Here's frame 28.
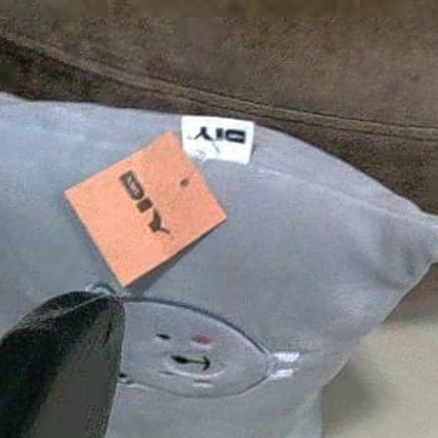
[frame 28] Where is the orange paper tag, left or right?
left
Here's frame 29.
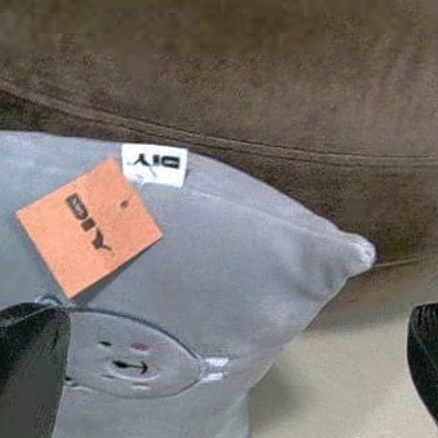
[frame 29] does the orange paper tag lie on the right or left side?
left
